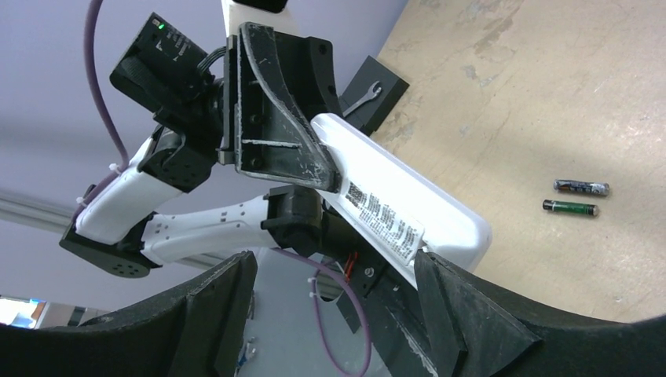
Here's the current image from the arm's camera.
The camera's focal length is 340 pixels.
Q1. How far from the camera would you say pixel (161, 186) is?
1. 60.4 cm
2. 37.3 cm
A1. 2.

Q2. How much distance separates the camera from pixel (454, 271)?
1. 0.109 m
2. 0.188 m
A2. 1.

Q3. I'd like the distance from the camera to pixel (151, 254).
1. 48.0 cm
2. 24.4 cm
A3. 1.

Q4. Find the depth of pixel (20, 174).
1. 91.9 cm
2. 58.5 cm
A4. 2.

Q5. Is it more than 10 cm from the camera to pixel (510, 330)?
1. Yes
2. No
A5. 2.

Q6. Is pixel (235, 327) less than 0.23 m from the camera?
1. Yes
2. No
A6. 1.

